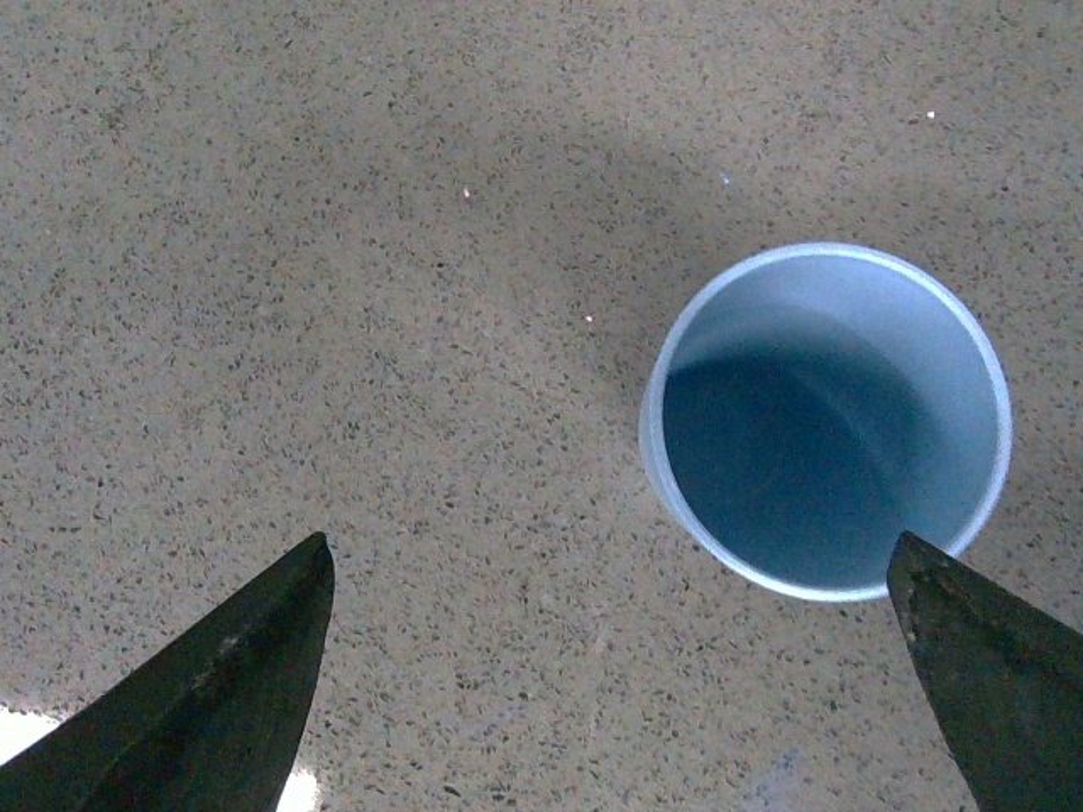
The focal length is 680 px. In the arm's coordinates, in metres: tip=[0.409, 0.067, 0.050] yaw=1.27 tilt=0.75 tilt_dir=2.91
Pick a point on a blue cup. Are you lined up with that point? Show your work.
Blue cup: at (824, 415)
Spot straight below the gripper: (585, 564)
Offset right in the picture ≈ 0.084 m
Offset up in the picture ≈ 0.052 m
Picture right, in the arm's axes = (cos(yaw), sin(yaw)) = (cos(1.27), sin(1.27)) = (0.296, 0.955)
Picture up, in the arm's axes = (-sin(yaw), cos(yaw)) = (-0.955, 0.296)
Move = offset right × picture right + offset up × picture up = 0.084 × (0.296, 0.955) + 0.052 × (-0.955, 0.296) = (-0.025, 0.096) m
New position = tip + move = (0.409, 0.067) + (-0.025, 0.096) = (0.384, 0.163) m
Distance to move = √((-0.025)² + 0.096²) = 0.099 m
Lined up (within 0.02 m)? 0.099 ≥ 0.02, so no
